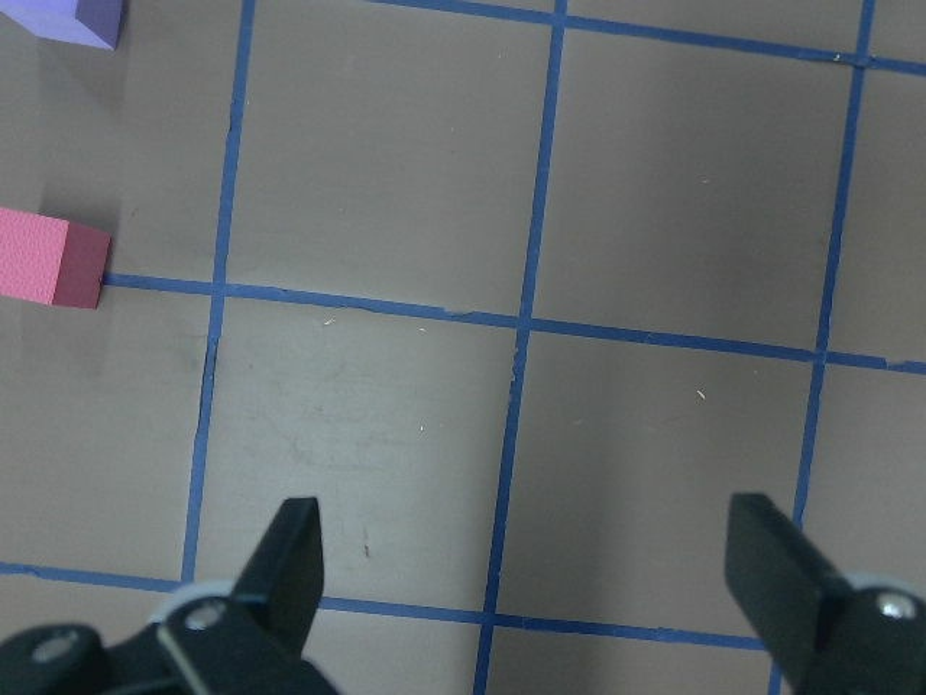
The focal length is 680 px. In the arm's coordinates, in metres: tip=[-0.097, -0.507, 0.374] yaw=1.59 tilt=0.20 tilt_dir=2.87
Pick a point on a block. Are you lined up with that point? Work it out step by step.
Block: pixel (52, 259)
Going straight down, the gripper lands at: (473, 389)
Offset right in the picture ≈ -0.289 m
Offset up in the picture ≈ 0.097 m
Picture right, in the arm's axes = (cos(yaw), sin(yaw)) = (cos(1.59), sin(1.59)) = (-0.019, 1.000)
Picture up, in the arm's axes = (-sin(yaw), cos(yaw)) = (-1.000, -0.019)
Move = offset right × picture right + offset up × picture up = -0.289 × (-0.019, 1.000) + 0.097 × (-1.000, -0.019) = (-0.092, -0.291) m
Goal = tip + move = (-0.097, -0.507) + (-0.092, -0.291) = (-0.189, -0.798) m
Length of the move = √((-0.092)² + (-0.291)²) = 0.305 m
Lined up (within 0.02 m)? 0.305 ≥ 0.02, so no
